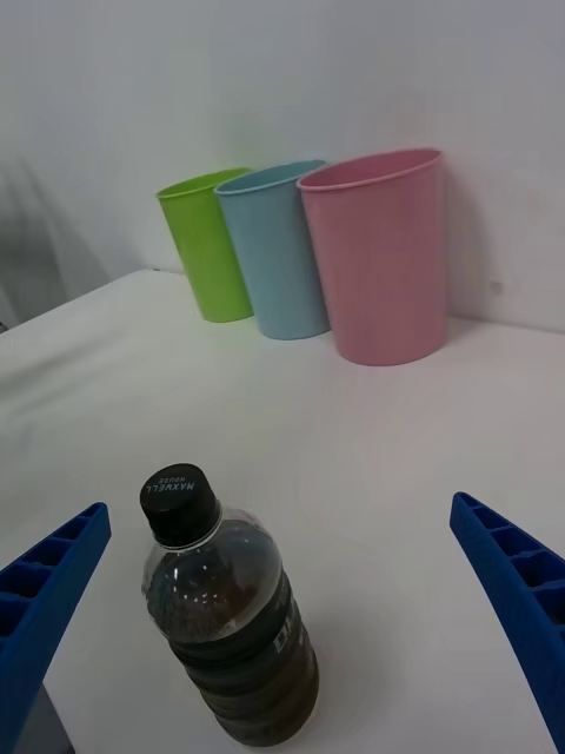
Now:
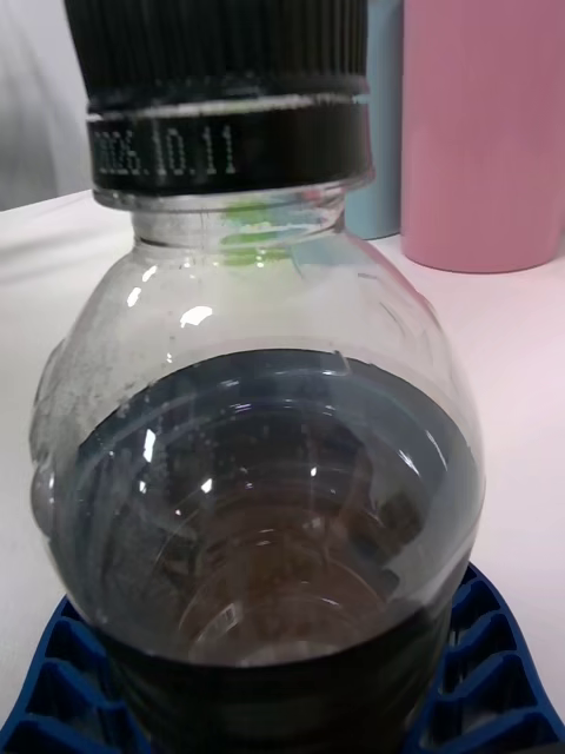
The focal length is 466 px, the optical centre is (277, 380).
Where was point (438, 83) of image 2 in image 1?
[332, 249]
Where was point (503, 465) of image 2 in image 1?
[372, 529]
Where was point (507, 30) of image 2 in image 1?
[367, 222]
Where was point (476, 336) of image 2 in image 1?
[375, 427]
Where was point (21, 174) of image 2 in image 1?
[28, 264]
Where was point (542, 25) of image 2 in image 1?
[387, 218]
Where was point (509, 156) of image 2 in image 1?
[389, 291]
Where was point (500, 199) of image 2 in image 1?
[391, 317]
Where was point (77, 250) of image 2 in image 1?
[91, 362]
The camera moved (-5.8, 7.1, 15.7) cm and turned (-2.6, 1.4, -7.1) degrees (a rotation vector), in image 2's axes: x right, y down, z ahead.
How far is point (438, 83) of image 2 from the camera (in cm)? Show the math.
Match in image 1: (332, 249)
Lens distortion: too large to triangulate
Depth by eye ≈ 35.9 cm
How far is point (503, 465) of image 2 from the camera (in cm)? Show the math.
Match in image 1: (372, 529)
Lens distortion: small
Without the rotation = (372, 529) rotated by (2.6, -1.4, 7.1) degrees = (342, 515)
Parallax in x = 342 - 503 = -161 px
Pixels from centre = 342 - 277 = 65 px
Depth = (focal length · move right - pixels from centre · move ahead) / parallax = (466 · (-5.8) - 65 · 15.7) / (-161) = (-2702.8 - 1020.5) / (-161) = -3723.3 / (-161) = 23.1 cm
